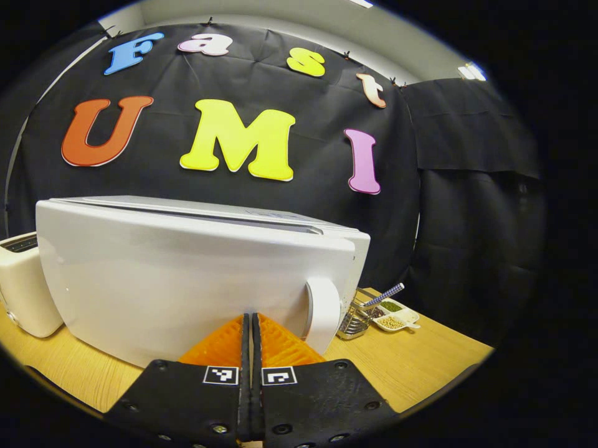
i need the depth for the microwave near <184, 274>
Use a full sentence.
The microwave near <184, 274> lies at roughly 4.8 inches from the camera.

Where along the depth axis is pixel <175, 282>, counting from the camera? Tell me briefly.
The image puts pixel <175, 282> at a depth of 4.8 inches.

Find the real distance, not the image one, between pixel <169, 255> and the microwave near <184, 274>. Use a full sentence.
Measured in 3D, the distance from pixel <169, 255> to the microwave near <184, 274> is 0.8 inches.

